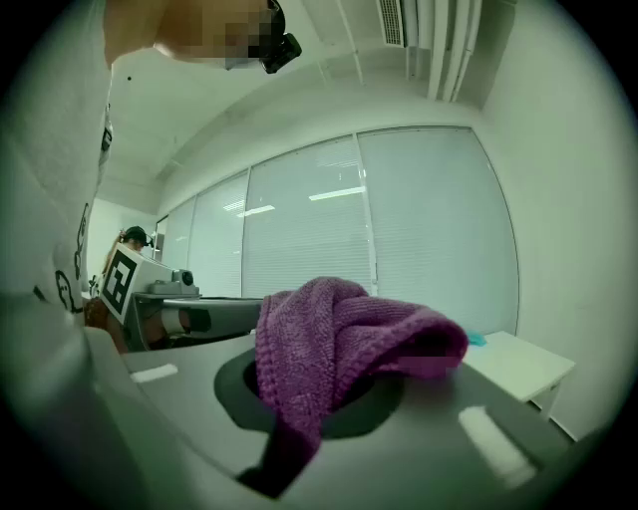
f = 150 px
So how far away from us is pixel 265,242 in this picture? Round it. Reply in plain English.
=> Around 1.3 m.
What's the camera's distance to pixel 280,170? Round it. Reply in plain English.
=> The camera is 1.3 m from pixel 280,170.
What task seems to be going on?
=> Someone seems to be handling a piece of fabric with a gripper.
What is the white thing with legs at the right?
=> A small table.
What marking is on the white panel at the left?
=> It has a black and white square marker pattern, like a fiducial tag.
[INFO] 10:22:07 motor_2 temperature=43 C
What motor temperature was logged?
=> 43 °C
